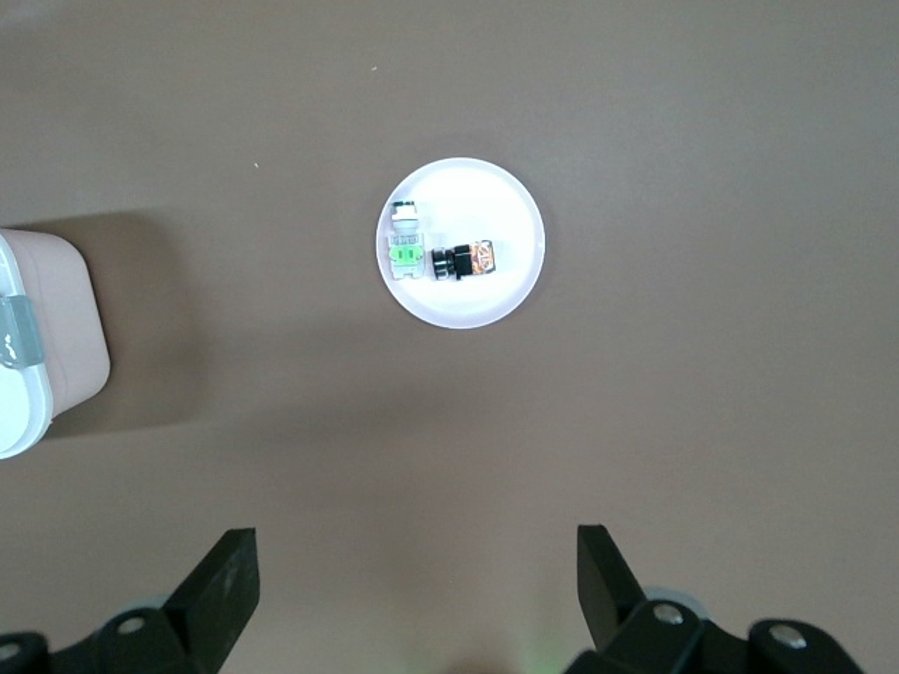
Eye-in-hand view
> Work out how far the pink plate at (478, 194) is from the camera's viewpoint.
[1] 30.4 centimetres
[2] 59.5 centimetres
2
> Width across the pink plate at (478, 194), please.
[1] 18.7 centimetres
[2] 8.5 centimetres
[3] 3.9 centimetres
1
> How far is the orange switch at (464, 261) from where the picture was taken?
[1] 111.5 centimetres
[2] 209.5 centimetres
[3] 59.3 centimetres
3
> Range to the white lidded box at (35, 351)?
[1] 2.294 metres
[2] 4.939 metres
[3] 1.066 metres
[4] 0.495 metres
4
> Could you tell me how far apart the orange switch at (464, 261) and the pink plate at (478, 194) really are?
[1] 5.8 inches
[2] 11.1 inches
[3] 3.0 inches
3
